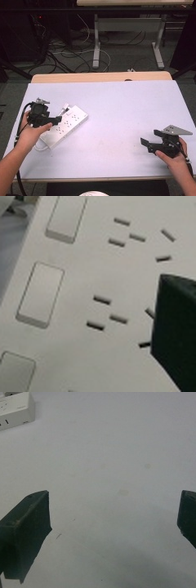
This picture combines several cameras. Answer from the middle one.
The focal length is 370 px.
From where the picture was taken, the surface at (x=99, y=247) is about 7 in away.
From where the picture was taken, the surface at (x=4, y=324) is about 6 in away.
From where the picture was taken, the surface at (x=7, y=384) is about 6 in away.
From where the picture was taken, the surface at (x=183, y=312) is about 4 in away.
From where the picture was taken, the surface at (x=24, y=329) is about 6 in away.
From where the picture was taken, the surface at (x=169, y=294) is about 4 in away.
